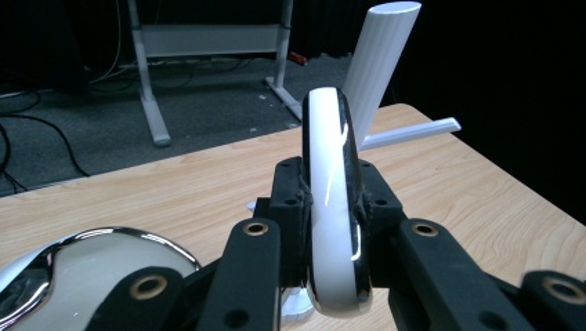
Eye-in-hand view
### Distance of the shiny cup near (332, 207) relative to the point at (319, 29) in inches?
97.4

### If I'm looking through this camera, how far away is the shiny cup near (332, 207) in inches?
3.3

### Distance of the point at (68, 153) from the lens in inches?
49.1

